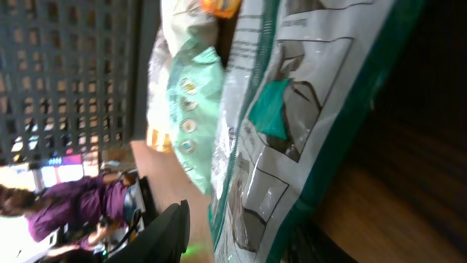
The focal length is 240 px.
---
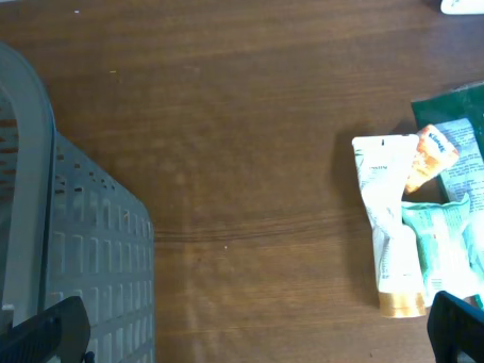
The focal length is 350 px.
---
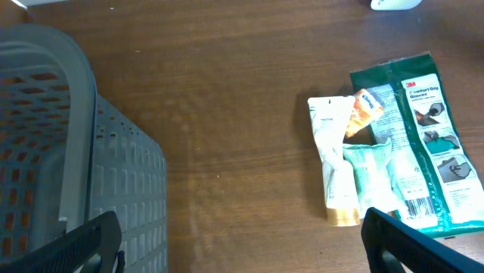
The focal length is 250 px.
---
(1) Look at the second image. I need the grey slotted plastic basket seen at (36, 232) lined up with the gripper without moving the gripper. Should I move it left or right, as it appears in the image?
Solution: right
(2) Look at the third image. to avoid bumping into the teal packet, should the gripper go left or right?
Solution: left
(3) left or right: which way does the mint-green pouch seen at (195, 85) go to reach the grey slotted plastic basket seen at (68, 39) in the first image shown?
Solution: left
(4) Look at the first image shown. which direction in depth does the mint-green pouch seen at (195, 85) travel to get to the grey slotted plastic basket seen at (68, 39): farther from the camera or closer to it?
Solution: farther
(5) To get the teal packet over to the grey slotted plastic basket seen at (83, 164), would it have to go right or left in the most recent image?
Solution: left
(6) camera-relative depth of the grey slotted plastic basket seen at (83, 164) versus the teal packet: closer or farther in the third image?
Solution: closer
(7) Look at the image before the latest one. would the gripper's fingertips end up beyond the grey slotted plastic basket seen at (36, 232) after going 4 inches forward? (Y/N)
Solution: Y
